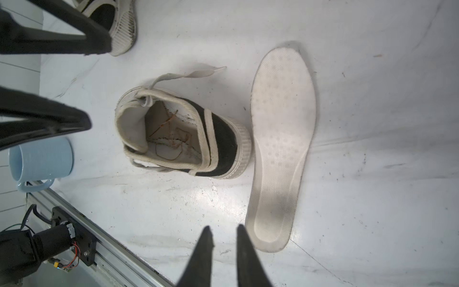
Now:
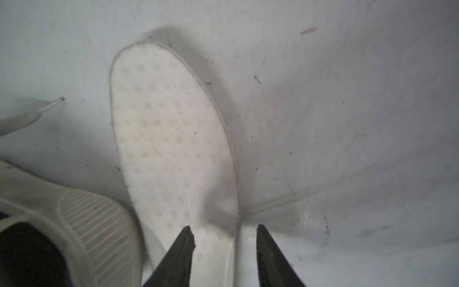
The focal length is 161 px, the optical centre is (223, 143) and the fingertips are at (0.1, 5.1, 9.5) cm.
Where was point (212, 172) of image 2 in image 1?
[301, 116]
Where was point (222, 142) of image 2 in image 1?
[312, 101]
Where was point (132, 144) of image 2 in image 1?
[259, 94]
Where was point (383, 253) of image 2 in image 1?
[396, 179]
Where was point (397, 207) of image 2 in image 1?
[410, 154]
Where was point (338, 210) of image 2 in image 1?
[373, 150]
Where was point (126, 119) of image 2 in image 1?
[261, 81]
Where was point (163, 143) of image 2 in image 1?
[276, 97]
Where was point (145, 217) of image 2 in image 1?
[256, 134]
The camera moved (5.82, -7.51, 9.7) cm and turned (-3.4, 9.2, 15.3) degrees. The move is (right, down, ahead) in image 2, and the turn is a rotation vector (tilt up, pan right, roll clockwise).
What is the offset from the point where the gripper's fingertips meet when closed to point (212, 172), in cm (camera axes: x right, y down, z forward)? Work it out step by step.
Same point in image 1: (301, 116)
Lens distortion: small
Without the rotation = (301, 116) rotated by (3.4, -9.2, -15.3) degrees = (262, 92)
Parallax in y = 92 − 172 = -80 px
Pixels from centre = 92 − 143 = -51 px
Depth = (focal length × move down − pixels from centre × move ahead) ÷ parallax = (161 × (-7.51) − (-51) × 9.7) ÷ (-80) = (-1209.11 − (-494.7)) ÷ (-80) = -714.41 ÷ (-80) = 8.9 cm
Right of the camera = (x − centre x) × depth ÷ focal length = (212 − 223) × 8.9 ÷ 161 = -0.6 cm
Down from the camera = (y − centre y) × depth ÷ focal length = (172 − 143) × 8.9 ÷ 161 = 1.6 cm
Offset = (right, down, depth) − fingertips = (-0.6, 1.6, 8.9) − (0.1, 5.1, 9.5) = (-0.7, -3.5, -0.6) cm
If I closed now, would that point be between the fingertips? no
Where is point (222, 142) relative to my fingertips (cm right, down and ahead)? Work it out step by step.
Same point in image 1: (312, 101)
Lens distortion: small, but non-square pixels can throw off triangulation
Estimated depth ≈ 9.3 cm
Right of the camera = (x − centre x) × depth ÷ focal length = (222 − 223) × 9.3 ÷ 161 = -0.1 cm
Down from the camera = (y − centre y) × depth ÷ focal length = (142 − 143) × 9.3 ÷ 161 = -0.1 cm
Offset = (right, down, depth) − fingertips = (-0.1, -0.1, 9.3) − (0.1, 5.1, 9.5) = (-0.2, -5.2, -0.2) cm
If I closed now, would that point be between the fingertips? no
